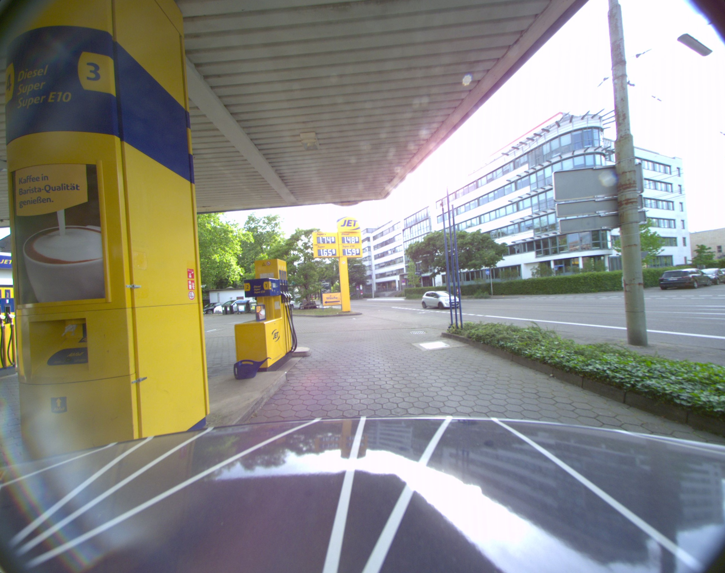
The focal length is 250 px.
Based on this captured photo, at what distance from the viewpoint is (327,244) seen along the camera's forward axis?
2048 cm

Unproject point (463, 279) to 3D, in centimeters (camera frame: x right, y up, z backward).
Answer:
(1879, 189, -4825)

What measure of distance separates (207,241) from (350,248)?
23407mm

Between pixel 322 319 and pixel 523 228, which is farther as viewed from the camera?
pixel 523 228

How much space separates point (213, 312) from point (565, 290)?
38.1 m

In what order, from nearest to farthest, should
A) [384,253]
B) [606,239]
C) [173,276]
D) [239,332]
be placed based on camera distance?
[173,276] → [239,332] → [606,239] → [384,253]

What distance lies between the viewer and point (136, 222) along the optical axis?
2.11 meters

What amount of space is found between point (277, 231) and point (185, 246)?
65.4 metres

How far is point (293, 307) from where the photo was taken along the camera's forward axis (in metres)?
29.4

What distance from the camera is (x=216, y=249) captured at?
116ft

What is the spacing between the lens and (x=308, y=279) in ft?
80.8

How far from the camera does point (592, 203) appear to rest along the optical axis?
20.6 ft

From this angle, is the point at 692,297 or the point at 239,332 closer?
the point at 239,332

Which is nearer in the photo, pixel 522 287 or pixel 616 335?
pixel 616 335

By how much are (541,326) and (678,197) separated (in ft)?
202

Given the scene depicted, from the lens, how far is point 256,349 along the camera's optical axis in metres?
4.60

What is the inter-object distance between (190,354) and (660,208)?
6581cm

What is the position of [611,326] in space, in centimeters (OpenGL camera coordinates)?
(918, -137, -944)

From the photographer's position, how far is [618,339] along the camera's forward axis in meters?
7.61

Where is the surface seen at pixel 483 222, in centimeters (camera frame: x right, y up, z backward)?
(2040, 1146, -4347)

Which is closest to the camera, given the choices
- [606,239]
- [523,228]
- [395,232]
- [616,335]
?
[616,335]

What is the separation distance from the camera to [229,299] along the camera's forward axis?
36.3 meters

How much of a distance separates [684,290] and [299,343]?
99.0 feet
